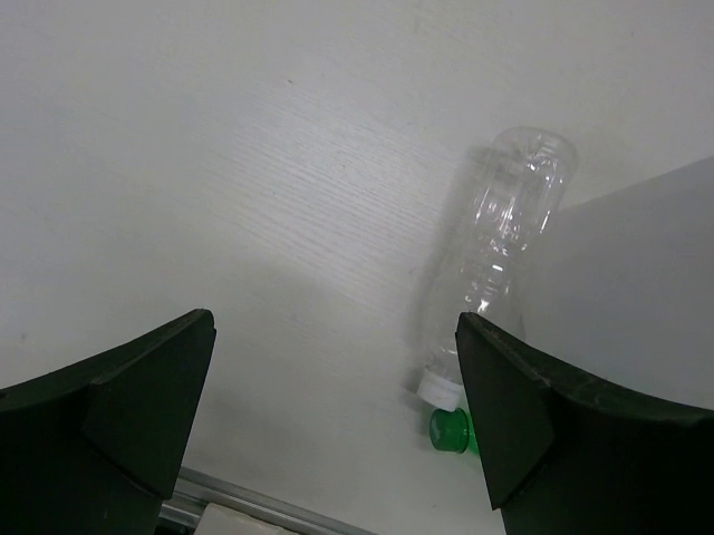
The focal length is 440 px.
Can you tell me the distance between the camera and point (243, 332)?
0.32 metres

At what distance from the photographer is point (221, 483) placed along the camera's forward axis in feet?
1.06

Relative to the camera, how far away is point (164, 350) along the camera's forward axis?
4.40 inches

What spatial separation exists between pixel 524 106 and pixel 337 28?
0.16 m

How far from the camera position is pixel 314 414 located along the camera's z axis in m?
0.33

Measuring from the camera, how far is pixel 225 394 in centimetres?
32.2

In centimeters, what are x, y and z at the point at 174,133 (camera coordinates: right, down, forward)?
(-12.5, -10.0, 31.3)

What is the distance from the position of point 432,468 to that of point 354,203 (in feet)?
0.72

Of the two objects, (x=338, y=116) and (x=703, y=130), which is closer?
(x=338, y=116)

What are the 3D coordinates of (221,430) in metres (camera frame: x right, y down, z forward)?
(-0.094, 0.118, 0.322)

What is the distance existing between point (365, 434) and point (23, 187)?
30.2cm

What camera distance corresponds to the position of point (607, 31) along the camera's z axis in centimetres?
36.6

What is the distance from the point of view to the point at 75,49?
0.985ft

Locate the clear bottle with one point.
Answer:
(497, 251)

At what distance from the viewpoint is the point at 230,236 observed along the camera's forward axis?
0.32 metres

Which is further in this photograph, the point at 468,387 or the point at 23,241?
the point at 23,241

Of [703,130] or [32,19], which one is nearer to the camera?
[32,19]

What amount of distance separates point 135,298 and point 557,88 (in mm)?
370
